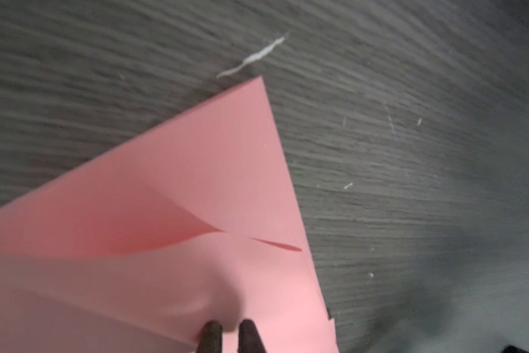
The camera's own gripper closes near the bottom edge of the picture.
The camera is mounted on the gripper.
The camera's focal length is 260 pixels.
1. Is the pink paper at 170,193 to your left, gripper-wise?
Yes.
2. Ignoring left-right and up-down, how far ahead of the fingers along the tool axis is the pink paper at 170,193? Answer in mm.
That'd be 6mm.
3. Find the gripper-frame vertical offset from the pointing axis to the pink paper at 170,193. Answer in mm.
It's 53mm up.
